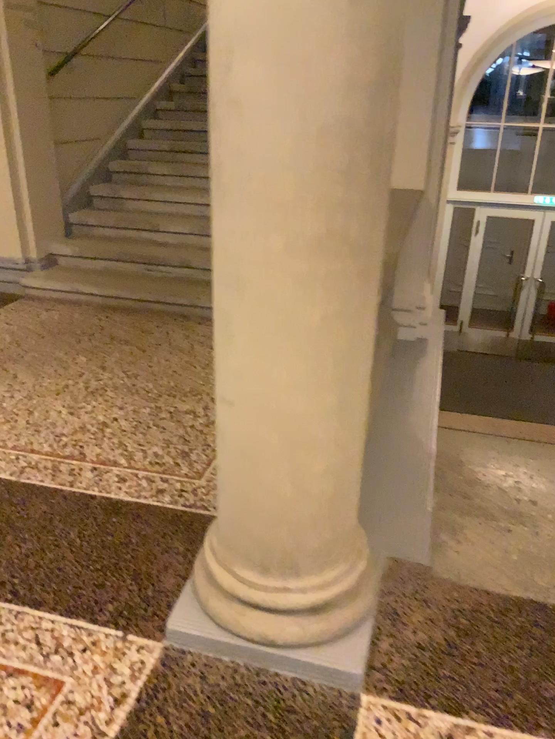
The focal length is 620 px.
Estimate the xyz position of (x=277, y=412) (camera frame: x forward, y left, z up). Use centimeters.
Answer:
(137, 0, -11)

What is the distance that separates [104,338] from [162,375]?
686 millimetres

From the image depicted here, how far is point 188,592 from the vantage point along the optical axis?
5.76 ft

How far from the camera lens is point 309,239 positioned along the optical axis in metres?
1.21

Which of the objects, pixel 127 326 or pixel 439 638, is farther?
pixel 127 326

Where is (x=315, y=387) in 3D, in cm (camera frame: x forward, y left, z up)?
(133, -8, -5)

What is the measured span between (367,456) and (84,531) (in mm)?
1133

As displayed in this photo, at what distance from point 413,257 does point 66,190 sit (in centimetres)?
264

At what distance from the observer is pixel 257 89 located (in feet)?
3.72

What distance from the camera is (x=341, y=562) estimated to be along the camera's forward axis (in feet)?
5.16

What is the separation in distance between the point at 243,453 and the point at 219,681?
608 mm

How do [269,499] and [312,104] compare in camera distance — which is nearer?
[312,104]

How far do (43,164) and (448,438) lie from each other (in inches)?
138

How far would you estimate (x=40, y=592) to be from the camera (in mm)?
1817

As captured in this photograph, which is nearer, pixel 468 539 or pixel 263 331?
pixel 263 331

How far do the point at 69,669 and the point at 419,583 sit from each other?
1.02 meters

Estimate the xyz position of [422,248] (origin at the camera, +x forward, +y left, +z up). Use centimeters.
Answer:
(360, -85, 66)

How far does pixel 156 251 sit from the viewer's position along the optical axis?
4.39 meters

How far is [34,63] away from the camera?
4031 millimetres

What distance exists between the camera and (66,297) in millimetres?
4262

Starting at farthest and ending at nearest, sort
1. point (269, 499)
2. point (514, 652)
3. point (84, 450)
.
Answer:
point (84, 450) → point (514, 652) → point (269, 499)

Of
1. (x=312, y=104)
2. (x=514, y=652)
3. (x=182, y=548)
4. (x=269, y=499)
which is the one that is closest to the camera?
(x=312, y=104)

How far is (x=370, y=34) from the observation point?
1.07 metres
